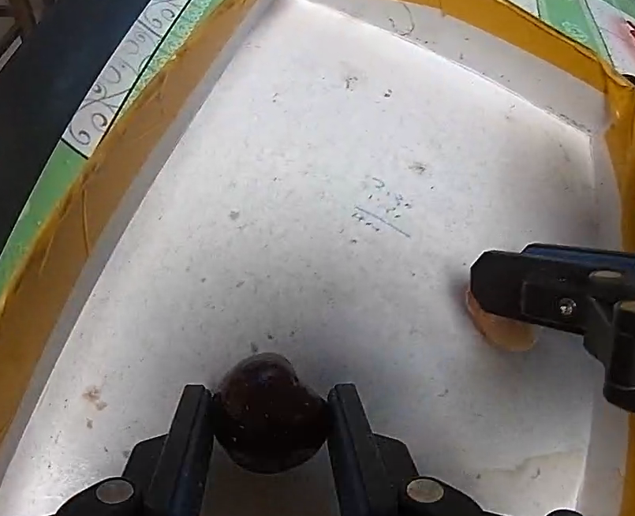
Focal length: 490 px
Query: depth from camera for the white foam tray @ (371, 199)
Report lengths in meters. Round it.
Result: 0.18 m
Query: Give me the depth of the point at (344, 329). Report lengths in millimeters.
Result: 152 mm
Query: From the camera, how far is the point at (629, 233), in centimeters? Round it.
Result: 18 cm
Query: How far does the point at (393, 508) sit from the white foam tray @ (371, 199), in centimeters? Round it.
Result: 12 cm
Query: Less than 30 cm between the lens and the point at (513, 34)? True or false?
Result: true
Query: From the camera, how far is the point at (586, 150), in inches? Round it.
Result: 9 in
